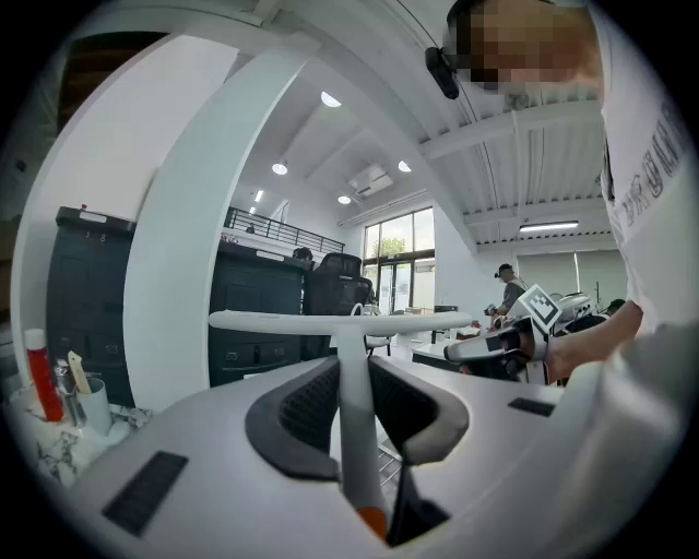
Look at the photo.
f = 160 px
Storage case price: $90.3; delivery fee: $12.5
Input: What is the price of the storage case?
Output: The storage case costs $90.3.
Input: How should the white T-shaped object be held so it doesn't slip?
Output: Grip its stem firmly and evenly.
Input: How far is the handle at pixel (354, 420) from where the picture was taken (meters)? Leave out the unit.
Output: 0.08
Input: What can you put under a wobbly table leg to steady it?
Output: A folded piece of cardboard
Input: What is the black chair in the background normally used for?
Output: It is normally used for sitting on.
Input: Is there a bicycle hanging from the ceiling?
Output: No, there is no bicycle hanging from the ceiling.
